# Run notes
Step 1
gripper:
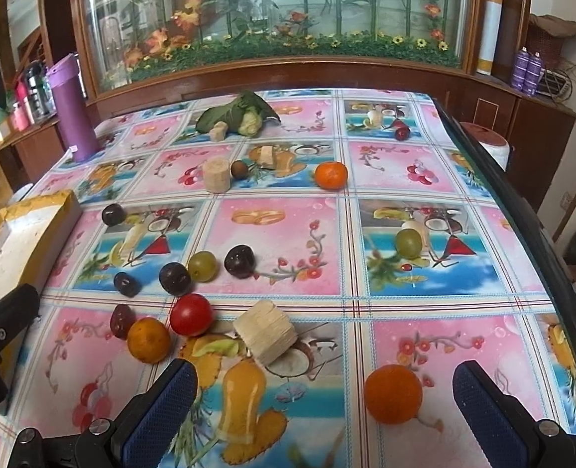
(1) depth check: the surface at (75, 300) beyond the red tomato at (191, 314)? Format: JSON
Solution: {"result": true}
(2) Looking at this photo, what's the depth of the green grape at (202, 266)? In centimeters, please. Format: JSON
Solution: {"result_cm": 23.7}
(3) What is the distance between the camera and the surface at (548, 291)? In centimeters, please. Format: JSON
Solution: {"result_cm": 20.1}
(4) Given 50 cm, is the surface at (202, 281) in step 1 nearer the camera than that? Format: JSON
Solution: {"result": true}
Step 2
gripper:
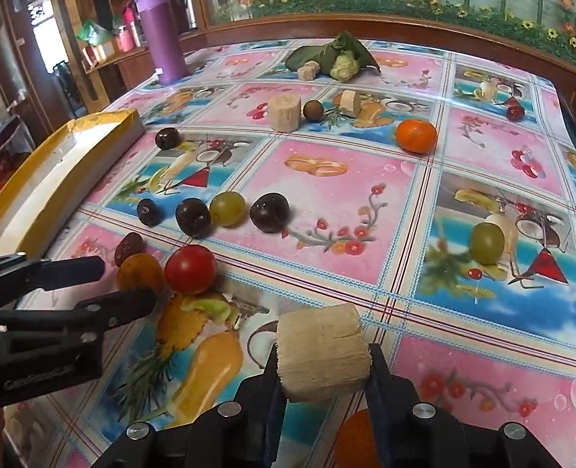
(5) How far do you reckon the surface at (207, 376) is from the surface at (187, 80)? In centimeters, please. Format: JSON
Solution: {"result_cm": 54.1}
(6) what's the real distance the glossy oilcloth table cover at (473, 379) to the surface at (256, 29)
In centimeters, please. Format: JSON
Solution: {"result_cm": 150.2}
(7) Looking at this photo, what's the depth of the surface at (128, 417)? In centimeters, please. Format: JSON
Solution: {"result_cm": 13.0}
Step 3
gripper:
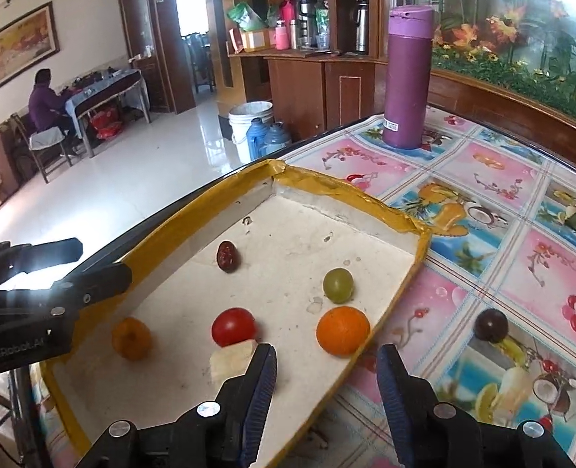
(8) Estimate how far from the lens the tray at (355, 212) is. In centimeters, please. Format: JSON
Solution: {"result_cm": 27.8}
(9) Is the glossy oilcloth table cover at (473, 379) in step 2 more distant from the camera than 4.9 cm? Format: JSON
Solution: {"result": true}
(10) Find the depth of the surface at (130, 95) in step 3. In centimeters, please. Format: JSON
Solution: {"result_cm": 327.3}
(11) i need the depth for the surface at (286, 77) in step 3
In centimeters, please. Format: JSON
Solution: {"result_cm": 149.1}
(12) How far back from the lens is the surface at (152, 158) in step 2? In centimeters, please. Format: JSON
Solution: {"result_cm": 31.3}
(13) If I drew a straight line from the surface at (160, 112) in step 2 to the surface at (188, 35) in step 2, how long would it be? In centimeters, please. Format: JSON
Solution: {"result_cm": 127.6}
